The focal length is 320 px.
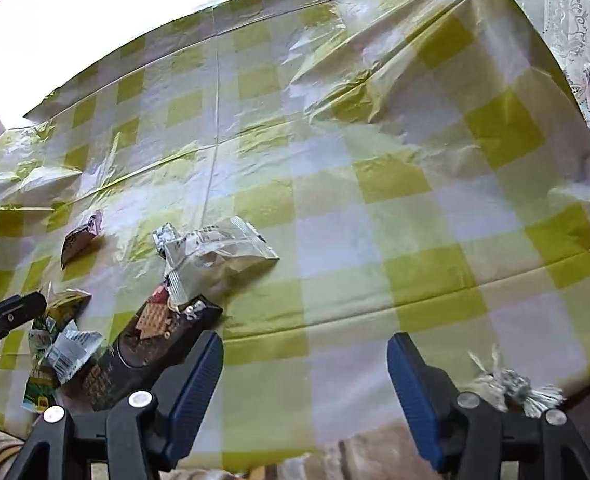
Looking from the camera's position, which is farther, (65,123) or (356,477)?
(65,123)

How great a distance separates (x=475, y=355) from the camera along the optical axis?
0.493 ft

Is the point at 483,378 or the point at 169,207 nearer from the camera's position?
the point at 483,378

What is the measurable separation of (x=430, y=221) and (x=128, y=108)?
1.589ft

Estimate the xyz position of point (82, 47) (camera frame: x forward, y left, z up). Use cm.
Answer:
(55.1, 52.8, 48.2)

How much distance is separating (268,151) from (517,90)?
0.248m

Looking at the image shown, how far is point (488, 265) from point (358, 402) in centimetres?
12.2

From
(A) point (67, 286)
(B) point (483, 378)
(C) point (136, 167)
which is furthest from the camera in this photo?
(C) point (136, 167)

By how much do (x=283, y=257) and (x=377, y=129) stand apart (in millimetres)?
161

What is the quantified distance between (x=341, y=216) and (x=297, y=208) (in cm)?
3.9

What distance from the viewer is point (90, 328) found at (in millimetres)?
239

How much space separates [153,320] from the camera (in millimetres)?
207

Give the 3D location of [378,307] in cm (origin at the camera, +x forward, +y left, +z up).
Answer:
(18.8, -5.1, -4.1)

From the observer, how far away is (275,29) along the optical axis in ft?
1.370

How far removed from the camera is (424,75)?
0.254 m

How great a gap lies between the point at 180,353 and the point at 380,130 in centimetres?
25.9

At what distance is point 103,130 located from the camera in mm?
448

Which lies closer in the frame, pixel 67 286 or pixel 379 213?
pixel 379 213

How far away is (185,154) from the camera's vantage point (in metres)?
0.370

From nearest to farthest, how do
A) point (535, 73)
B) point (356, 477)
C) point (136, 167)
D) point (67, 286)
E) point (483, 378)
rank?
1. point (356, 477)
2. point (483, 378)
3. point (535, 73)
4. point (67, 286)
5. point (136, 167)

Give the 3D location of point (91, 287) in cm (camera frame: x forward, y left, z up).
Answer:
(27.3, 20.7, -4.6)

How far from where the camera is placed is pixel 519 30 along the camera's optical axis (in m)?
0.176

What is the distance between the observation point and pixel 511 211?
20.2cm
